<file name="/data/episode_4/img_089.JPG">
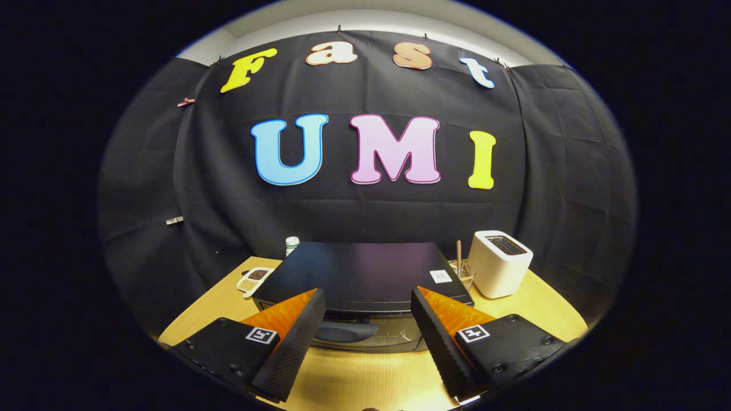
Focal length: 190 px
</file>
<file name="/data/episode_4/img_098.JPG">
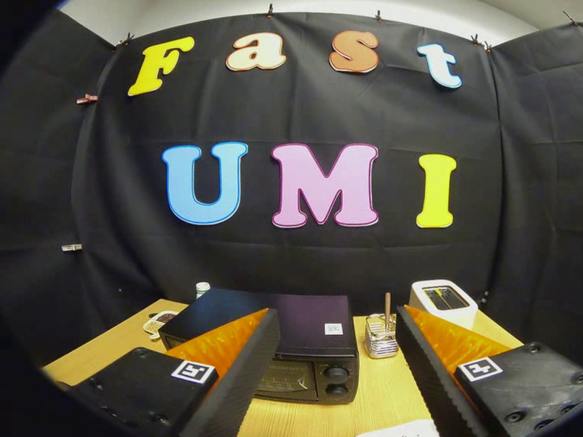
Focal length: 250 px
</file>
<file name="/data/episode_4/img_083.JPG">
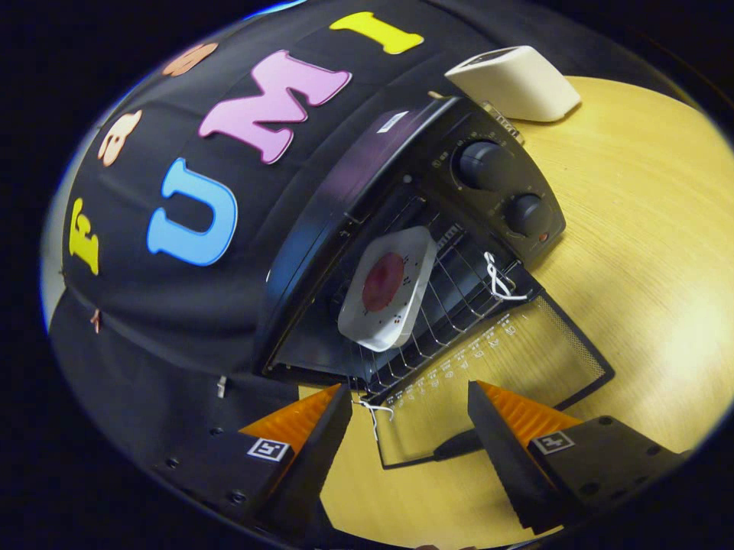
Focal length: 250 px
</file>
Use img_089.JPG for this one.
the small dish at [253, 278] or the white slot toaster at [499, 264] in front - the white slot toaster
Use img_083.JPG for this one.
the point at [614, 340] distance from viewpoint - 12.3 cm
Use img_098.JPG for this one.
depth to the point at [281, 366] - 32.0 cm
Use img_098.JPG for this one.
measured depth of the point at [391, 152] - 83.6 cm
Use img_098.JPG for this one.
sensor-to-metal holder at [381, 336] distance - 53.1 cm
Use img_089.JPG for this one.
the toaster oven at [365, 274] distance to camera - 29.4 cm
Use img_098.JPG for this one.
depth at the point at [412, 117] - 82.6 cm
